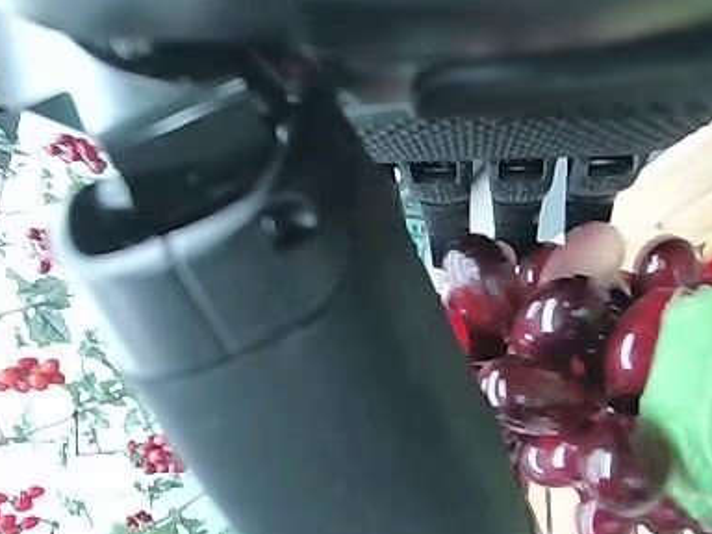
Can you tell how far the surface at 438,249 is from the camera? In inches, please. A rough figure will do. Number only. 6
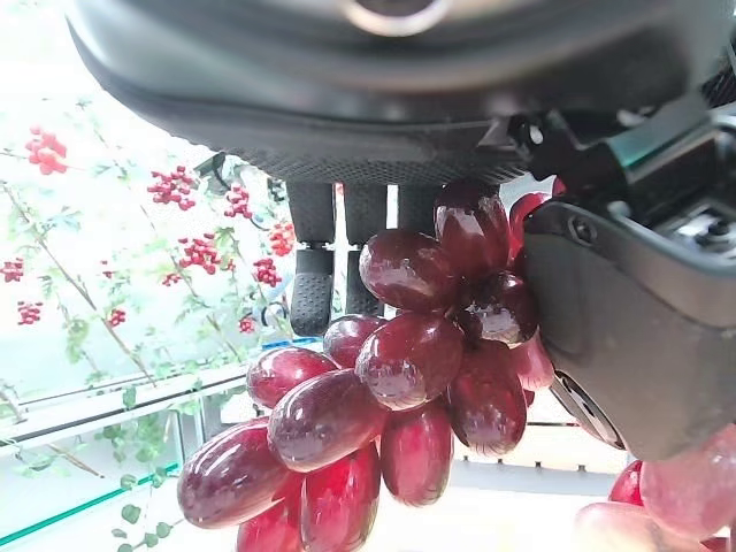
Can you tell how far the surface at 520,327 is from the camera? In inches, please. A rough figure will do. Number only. 3
